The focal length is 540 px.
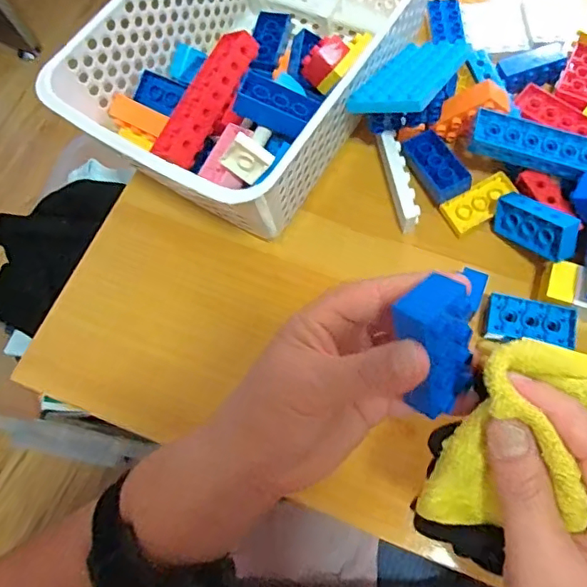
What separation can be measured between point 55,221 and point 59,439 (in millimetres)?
262

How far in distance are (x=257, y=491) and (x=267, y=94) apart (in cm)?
27.9

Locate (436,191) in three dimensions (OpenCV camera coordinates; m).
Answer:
(0.122, -0.087, 0.437)

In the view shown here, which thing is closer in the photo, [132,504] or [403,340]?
[403,340]

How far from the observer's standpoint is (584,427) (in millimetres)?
212

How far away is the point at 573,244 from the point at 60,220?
56.6 centimetres

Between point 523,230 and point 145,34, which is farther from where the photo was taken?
point 145,34

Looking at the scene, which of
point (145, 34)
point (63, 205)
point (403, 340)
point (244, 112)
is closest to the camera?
point (403, 340)

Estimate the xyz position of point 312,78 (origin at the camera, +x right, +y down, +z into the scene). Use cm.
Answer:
(1.7, -18.6, 44.3)

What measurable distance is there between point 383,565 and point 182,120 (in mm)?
393

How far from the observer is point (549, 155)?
40.6 centimetres

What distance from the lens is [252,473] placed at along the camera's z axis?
0.276 metres

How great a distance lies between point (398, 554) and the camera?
0.471m

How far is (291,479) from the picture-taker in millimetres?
287

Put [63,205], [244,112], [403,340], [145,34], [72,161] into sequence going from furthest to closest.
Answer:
1. [72,161]
2. [63,205]
3. [145,34]
4. [244,112]
5. [403,340]

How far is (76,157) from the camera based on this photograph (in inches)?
32.00

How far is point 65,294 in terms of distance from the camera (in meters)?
0.473

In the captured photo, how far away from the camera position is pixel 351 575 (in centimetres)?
45.2

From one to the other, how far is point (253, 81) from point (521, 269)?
0.916 feet

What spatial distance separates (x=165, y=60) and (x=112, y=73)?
2.22 inches

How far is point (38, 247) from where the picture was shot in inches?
26.47

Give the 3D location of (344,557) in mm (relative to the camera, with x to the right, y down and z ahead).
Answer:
(43, 206, 453)

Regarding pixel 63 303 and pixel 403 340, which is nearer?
pixel 403 340
